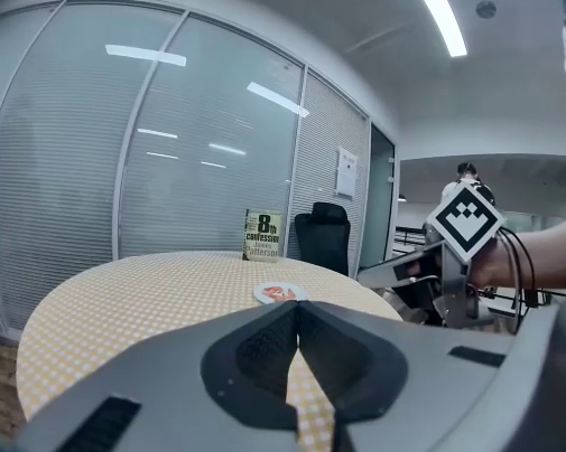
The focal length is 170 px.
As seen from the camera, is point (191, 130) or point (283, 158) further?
point (283, 158)

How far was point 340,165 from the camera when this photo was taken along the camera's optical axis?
154.0cm

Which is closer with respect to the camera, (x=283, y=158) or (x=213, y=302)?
(x=213, y=302)

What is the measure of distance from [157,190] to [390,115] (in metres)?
3.152

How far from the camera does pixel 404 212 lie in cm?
371.2

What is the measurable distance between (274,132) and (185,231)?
0.889 m

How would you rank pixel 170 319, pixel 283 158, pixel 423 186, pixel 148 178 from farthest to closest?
pixel 423 186 > pixel 283 158 > pixel 148 178 > pixel 170 319

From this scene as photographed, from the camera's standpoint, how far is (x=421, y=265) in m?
0.164

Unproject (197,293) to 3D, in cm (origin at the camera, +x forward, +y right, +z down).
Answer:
(43.6, -24.0, 19.1)

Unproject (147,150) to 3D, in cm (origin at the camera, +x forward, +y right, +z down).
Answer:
(72.7, -72.8, -39.6)

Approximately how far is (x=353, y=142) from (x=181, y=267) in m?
1.907

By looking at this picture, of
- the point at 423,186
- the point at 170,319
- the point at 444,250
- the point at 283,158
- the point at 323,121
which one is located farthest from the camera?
the point at 423,186

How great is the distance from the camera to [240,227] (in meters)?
1.090

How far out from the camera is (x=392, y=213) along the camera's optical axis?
2.398m

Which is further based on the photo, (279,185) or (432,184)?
(432,184)

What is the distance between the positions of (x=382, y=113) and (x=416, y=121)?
2.485 ft

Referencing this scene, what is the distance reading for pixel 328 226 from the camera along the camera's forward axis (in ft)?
4.376

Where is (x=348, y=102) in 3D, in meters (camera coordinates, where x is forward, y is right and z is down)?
(1.545, 0.711, -1.380)

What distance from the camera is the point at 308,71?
1.209 m

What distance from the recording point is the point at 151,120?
705 mm

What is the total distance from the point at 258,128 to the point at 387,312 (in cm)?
122.2

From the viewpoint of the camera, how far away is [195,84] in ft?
2.574

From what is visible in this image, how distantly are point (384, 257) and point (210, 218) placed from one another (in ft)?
8.586
